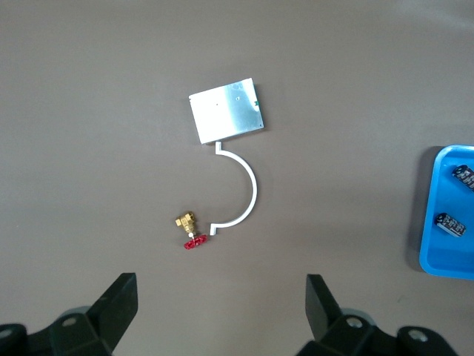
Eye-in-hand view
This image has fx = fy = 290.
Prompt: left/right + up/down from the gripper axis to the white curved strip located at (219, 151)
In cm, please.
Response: left 3.1 centimeters, up 8.5 centimeters

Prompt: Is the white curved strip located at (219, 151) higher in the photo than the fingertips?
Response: yes

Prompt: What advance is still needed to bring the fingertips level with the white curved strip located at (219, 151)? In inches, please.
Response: about 17.2 inches

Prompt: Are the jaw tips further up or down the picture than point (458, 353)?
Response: up

